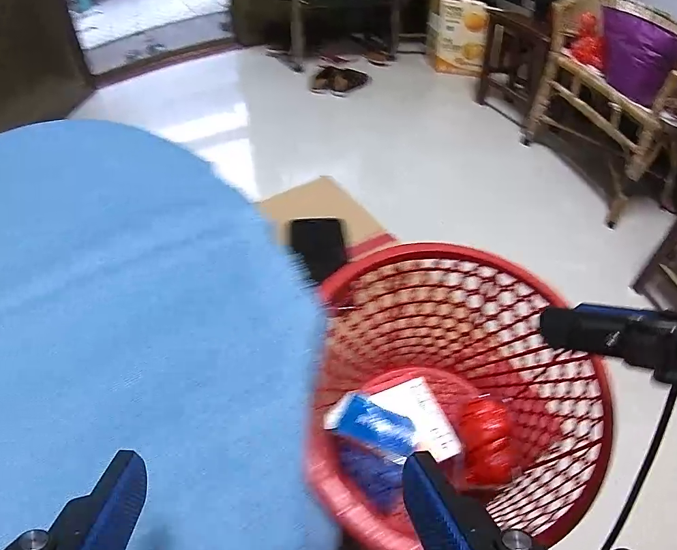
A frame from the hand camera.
Which is the more distant of the spot at (263, 93) and the spot at (276, 444)? Tell me briefly. Farther: the spot at (263, 93)
Any blue cloth in view? Yes or no? Yes.
Depth reading at the spot at (510, 193)? Tell me briefly. Looks like 137.0 cm.
